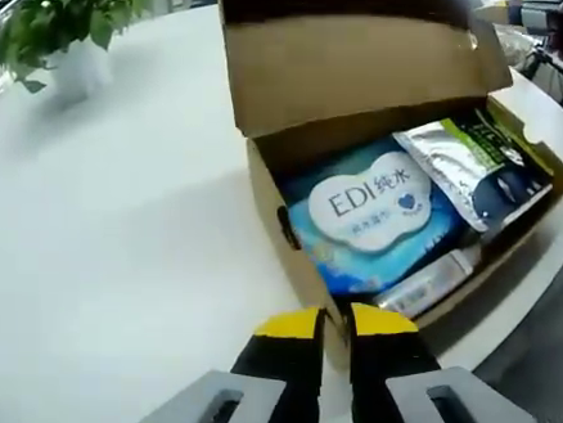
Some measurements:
Estimate the distance from the camera to pixel [256, 373].
6.9 cm
Does pixel [292, 229] lie farther from the camera than pixel [397, 374]? Yes or no?
yes
How far off is pixel [144, 124] from whoever took this picture?
35.2 cm
Report the depth value at pixel [325, 19].
19.1 cm
